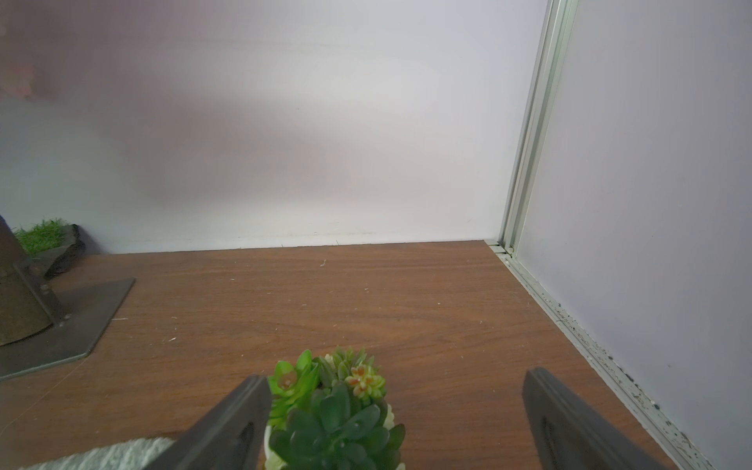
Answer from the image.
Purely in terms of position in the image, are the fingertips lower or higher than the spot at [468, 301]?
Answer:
lower
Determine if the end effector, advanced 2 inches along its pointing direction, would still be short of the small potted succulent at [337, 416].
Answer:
no
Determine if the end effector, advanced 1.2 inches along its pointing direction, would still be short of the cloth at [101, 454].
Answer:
yes
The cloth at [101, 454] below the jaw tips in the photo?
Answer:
yes
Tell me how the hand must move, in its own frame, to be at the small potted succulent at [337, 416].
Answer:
left: 2.6 centimetres / down: 5.8 centimetres / forward: 2.4 centimetres
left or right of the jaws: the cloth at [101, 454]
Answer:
left
